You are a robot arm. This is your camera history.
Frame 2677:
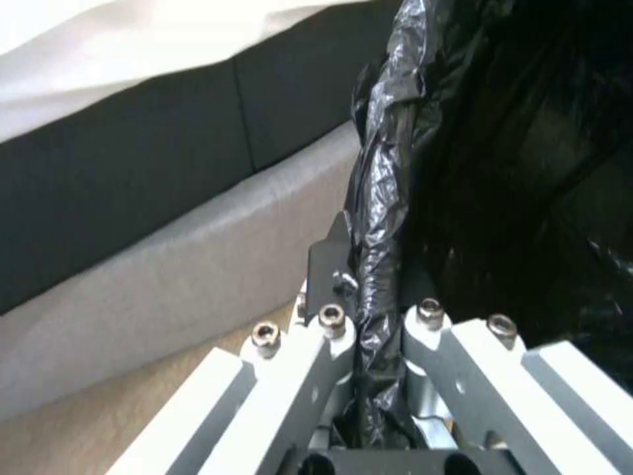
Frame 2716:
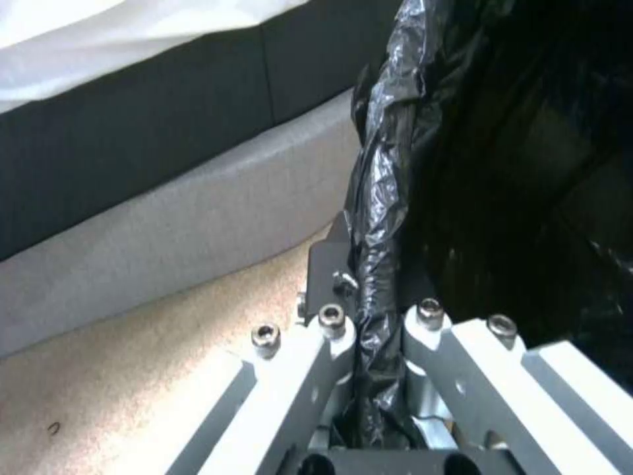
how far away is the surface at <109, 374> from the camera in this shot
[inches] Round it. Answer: Roughly 19 inches
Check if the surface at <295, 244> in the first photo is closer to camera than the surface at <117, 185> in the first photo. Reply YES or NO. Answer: NO
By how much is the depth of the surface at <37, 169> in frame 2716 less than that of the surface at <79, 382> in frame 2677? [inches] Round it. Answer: 4 inches
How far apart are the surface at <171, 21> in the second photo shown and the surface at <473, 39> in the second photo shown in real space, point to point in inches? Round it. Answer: Roughly 13 inches
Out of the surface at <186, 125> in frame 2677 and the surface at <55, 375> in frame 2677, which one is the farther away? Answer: The surface at <55, 375> in frame 2677
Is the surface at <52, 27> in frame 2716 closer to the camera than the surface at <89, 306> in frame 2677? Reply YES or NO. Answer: YES
